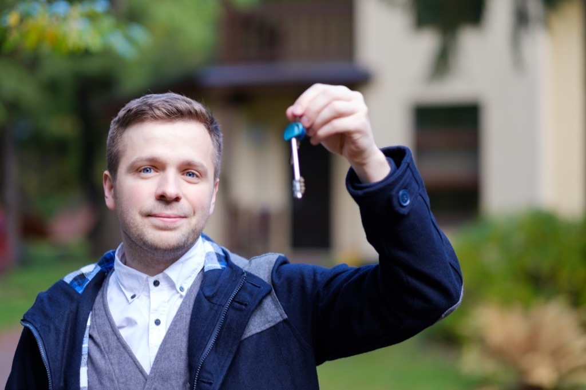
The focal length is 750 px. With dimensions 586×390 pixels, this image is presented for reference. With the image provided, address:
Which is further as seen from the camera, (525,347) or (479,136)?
(479,136)

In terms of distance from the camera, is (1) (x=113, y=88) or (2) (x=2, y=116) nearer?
(2) (x=2, y=116)

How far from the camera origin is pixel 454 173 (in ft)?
41.5

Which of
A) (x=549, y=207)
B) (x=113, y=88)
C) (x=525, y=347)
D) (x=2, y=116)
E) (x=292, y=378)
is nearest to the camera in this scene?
(x=292, y=378)

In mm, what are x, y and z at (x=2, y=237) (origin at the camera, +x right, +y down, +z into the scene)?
(-5348, 784, 13734)

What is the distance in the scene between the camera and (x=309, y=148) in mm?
13727

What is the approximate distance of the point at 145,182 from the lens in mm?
1890

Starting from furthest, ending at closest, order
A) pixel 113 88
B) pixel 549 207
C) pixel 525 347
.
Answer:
1. pixel 113 88
2. pixel 549 207
3. pixel 525 347

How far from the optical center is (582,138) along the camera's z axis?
38.4 feet

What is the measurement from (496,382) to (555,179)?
6554 millimetres

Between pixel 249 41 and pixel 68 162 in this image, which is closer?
pixel 249 41

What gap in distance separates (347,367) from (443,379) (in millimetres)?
1084

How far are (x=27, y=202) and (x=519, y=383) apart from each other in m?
20.8

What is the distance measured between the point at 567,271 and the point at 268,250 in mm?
6630

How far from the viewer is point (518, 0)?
6.43 metres

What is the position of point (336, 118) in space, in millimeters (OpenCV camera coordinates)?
(95, -167, 1635)

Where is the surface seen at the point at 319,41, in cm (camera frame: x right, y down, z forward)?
(47, -277, 1348)

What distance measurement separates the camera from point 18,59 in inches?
468

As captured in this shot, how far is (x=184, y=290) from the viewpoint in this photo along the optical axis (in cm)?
196

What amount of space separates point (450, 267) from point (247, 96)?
12.5 meters

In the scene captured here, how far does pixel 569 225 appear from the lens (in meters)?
7.85

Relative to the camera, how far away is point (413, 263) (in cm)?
170

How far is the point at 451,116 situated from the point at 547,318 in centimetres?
698
